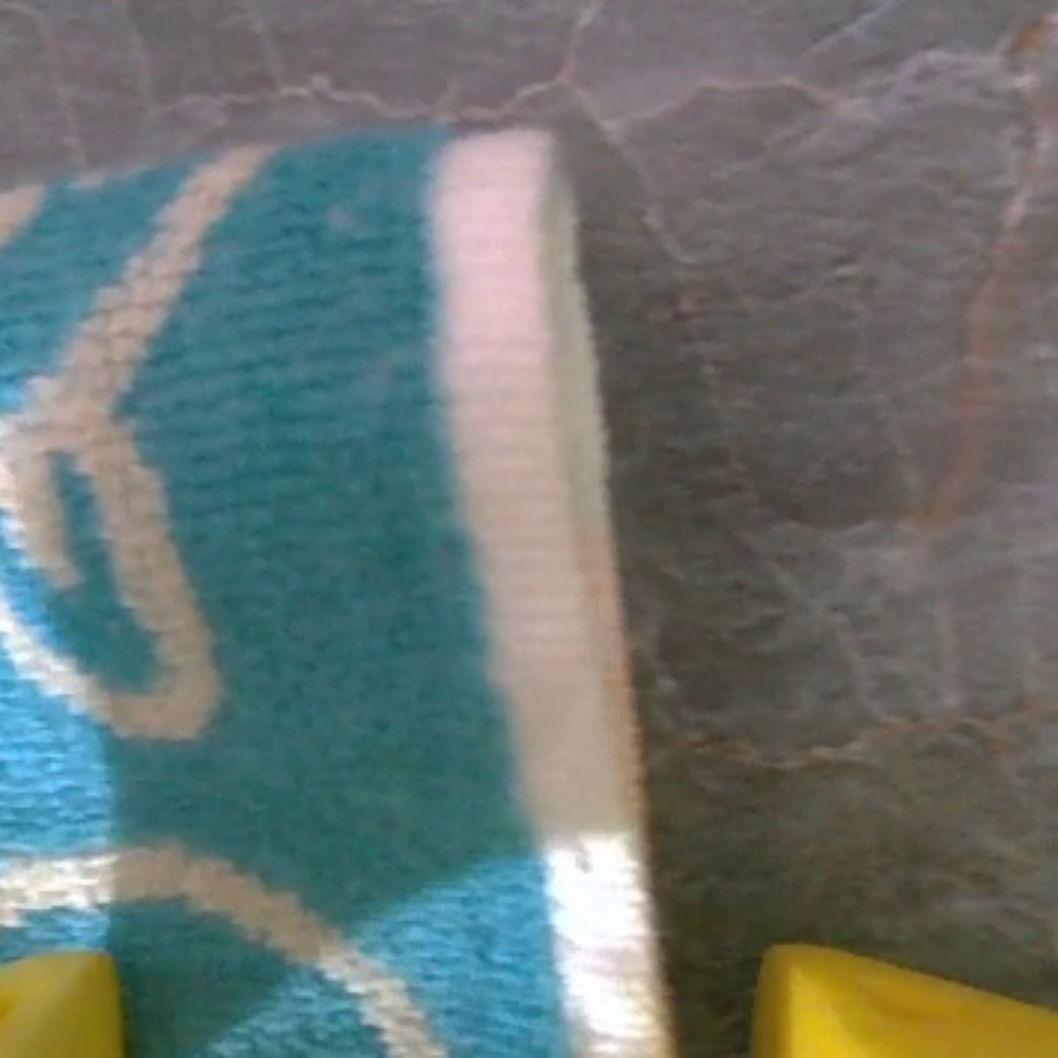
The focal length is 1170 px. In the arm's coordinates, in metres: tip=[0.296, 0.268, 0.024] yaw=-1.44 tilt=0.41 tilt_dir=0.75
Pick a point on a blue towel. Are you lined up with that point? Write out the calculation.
Blue towel: pixel (93, 561)
Spot straight below the gripper: (437, 1003)
Offset right in the image ≈ -0.022 m
Offset up in the image ≈ 0.036 m
Image right, in the arm's axes = (cos(yaw), sin(yaw)) = (cos(-1.44), sin(-1.44)) = (0.130, -0.991)
Image up, in the arm's axes = (-sin(yaw), cos(yaw)) = (0.991, 0.130)
Move = offset right × image right + offset up × image up = -0.022 × (0.130, -0.991) + 0.036 × (0.991, 0.130) = (0.033, 0.026) m
Target = tip + move = (0.296, 0.268) + (0.033, 0.026) = (0.329, 0.294) m
Length of the move = √(0.033² + 0.026²) = 0.042 m
Lined up (within 0.02 m)? 0.042 ≥ 0.02, so no
